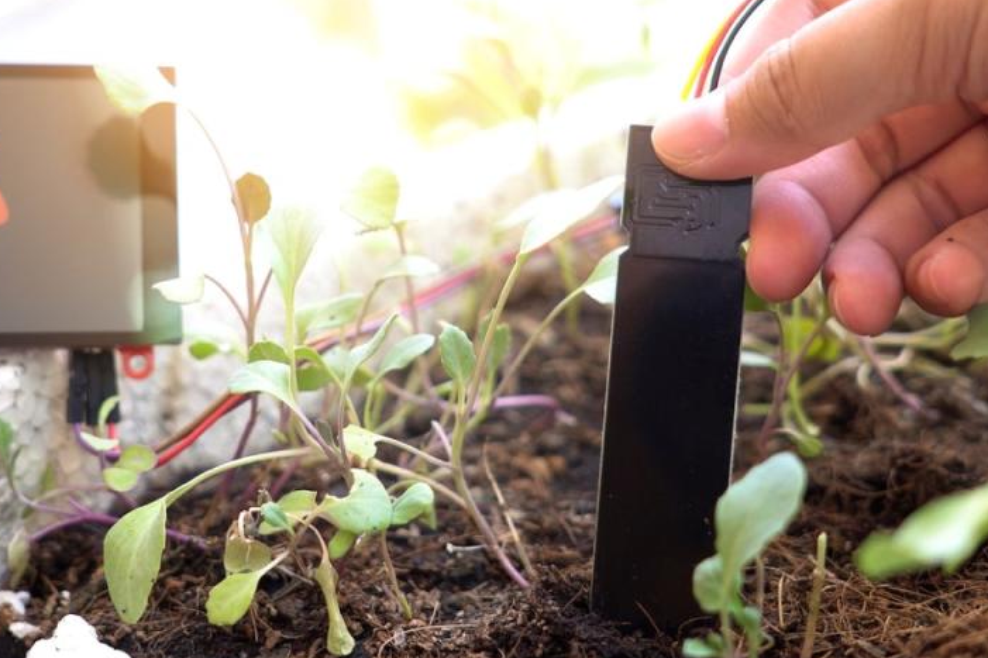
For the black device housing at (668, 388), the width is 0.022 m.
